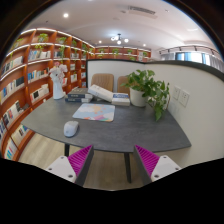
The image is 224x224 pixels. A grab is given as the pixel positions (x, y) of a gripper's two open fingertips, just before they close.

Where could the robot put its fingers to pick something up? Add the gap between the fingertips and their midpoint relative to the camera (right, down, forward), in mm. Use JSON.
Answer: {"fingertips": [[63, 129], [78, 131]], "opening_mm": 90, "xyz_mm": [-205, 92, 390]}

